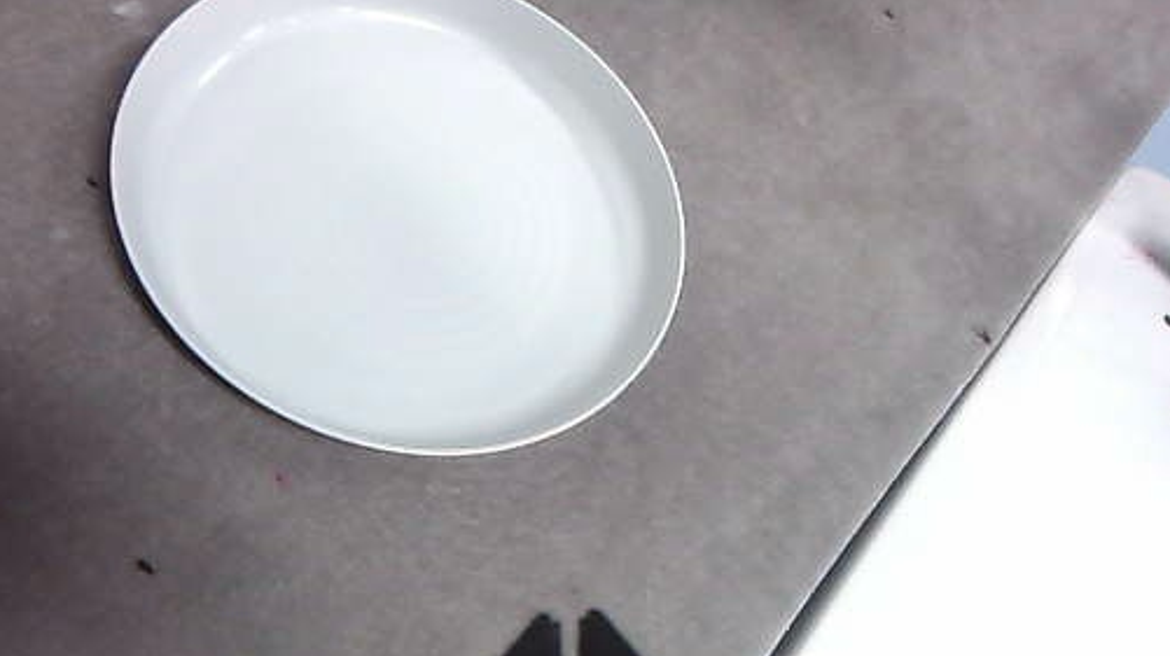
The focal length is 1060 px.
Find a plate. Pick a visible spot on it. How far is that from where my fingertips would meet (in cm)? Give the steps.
Where the fingertips would meet: at (579, 643), depth ≈ 12.3 cm
Plate: at (395, 199), depth ≈ 35.8 cm
Ahead = object depth - fingertip depth = 35.8 - 12.3 = 23.5 cm
Right of the fingertips ≈ -6.0 cm
Down from the fingertips ≈ -9.4 cm
Distance = √(ahead² + right² + down²) = √(23.5² + (-6.0)² + (-9.4)²) = 26.0 cm
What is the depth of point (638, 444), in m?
0.356
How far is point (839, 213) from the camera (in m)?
0.429
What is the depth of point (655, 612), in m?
0.335
